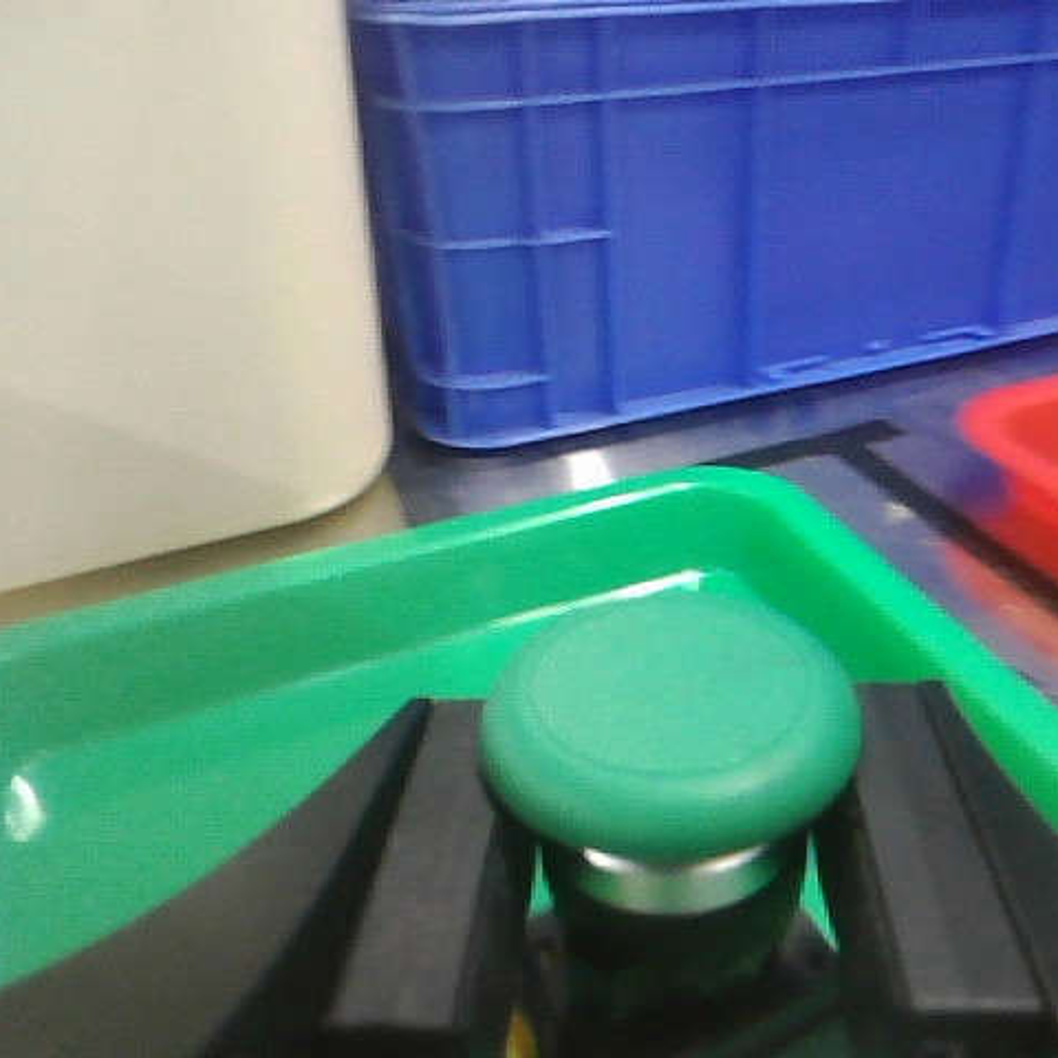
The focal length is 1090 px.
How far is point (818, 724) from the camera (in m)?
0.104
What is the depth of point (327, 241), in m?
0.360
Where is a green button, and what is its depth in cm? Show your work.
Pixel: (666, 728)
Opposite edges: (483, 760), (855, 698)
Apparent span = √((855 - 483)² + (760 - 698)²) = 377 px
Real span ≈ 3.7 cm
Distance = focal length × real span / apparent span = 1090 × 3.7 / 377 = 10.7 cm
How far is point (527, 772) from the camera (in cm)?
9.9
